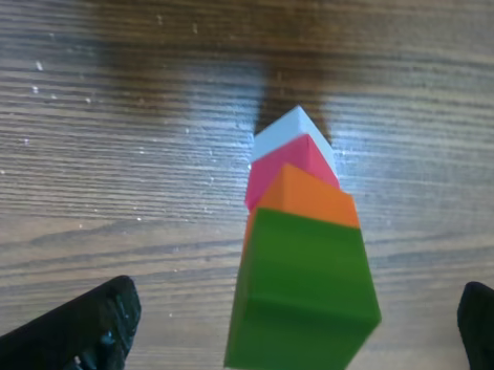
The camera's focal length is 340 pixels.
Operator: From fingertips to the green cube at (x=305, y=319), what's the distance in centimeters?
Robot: 3.1
